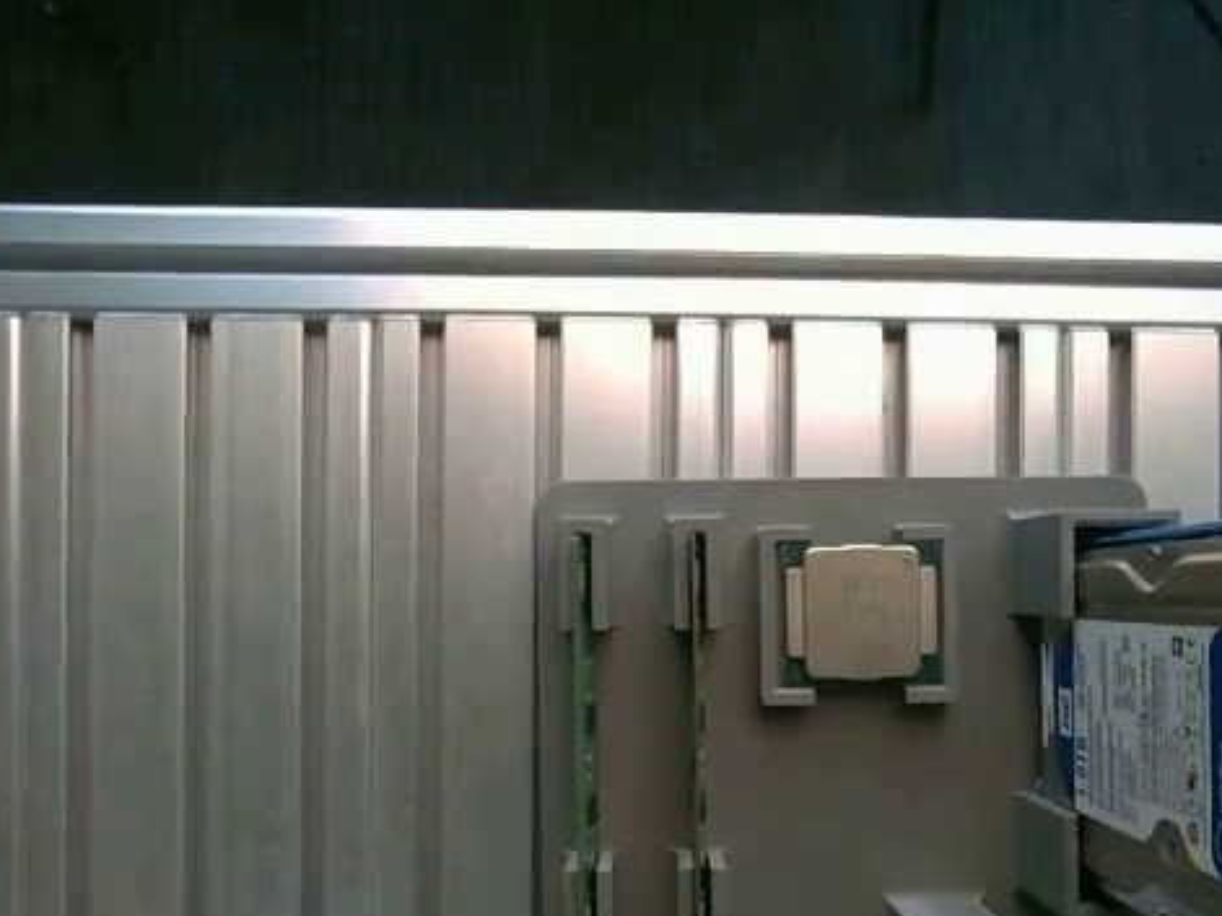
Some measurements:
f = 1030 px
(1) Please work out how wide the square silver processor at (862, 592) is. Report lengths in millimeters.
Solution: about 39 millimeters
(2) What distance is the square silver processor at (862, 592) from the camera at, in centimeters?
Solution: about 33 centimeters
